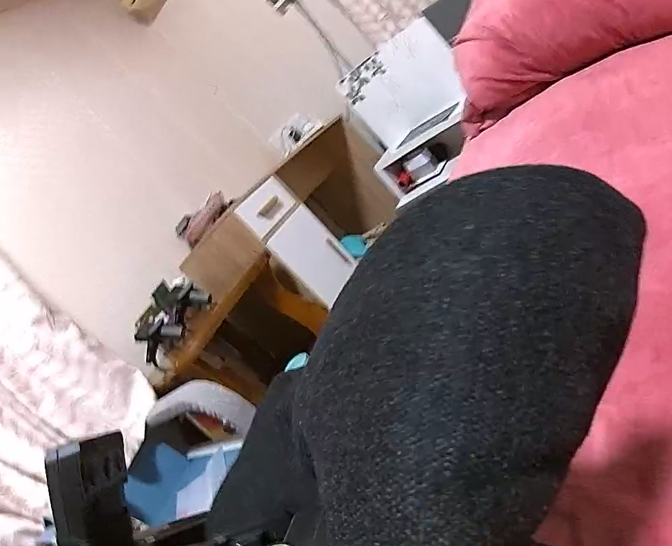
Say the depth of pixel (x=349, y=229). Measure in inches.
Looking through the camera, pixel (x=349, y=229) is about 90.5 inches away.
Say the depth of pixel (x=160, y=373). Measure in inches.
Looking through the camera, pixel (x=160, y=373) is about 47.0 inches away.
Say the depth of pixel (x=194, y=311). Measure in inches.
Looking through the camera, pixel (x=194, y=311) is about 55.9 inches away.
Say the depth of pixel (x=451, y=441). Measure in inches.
Looking through the camera, pixel (x=451, y=441) is about 2.5 inches away.
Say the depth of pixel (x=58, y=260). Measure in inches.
Looking through the camera, pixel (x=58, y=260) is about 53.8 inches away.
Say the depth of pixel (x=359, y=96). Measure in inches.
Looking through the camera, pixel (x=359, y=96) is about 71.1 inches away.
